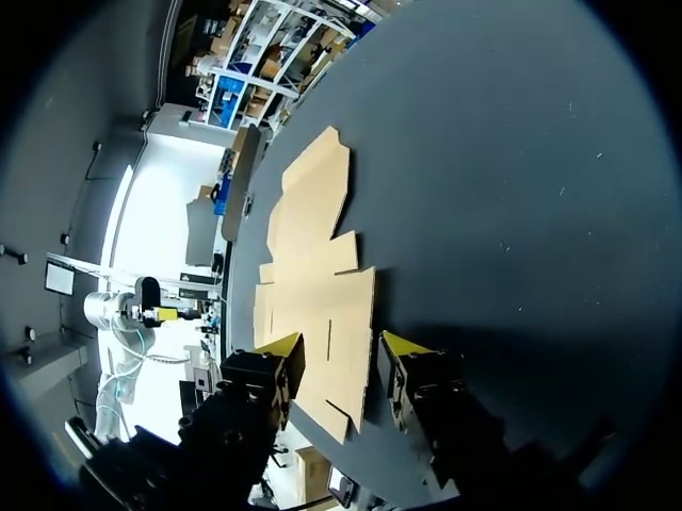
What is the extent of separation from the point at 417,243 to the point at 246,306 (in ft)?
1.741

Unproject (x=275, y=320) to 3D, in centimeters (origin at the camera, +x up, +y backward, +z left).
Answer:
(-11.2, -36.2, 11.6)

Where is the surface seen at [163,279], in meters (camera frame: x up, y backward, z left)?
(-0.155, -1.124, 1.180)

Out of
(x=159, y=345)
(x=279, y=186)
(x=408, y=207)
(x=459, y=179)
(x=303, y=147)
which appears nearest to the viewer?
(x=459, y=179)

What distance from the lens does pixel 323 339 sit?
232 mm

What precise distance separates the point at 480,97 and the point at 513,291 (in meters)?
0.141

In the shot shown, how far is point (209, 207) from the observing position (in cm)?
283.1

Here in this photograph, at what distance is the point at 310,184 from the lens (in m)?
0.327

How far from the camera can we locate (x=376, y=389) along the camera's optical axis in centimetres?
16.0

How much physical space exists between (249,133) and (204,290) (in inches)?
66.92

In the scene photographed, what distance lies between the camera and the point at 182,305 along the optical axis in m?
1.402

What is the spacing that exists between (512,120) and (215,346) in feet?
6.683

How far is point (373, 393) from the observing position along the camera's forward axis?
6.38 inches

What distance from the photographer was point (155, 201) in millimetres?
2487

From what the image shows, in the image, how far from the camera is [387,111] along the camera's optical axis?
202 mm

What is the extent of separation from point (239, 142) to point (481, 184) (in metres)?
2.594

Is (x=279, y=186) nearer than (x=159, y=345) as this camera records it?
Yes

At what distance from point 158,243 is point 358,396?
11.865 feet

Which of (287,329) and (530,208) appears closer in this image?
(530,208)

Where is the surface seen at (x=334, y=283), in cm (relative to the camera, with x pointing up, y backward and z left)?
(-2.9, -23.3, 0.9)

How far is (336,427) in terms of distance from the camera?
184 mm

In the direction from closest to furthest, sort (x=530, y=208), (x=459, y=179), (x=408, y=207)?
1. (x=530, y=208)
2. (x=459, y=179)
3. (x=408, y=207)

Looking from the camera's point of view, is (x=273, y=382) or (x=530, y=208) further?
(x=530, y=208)
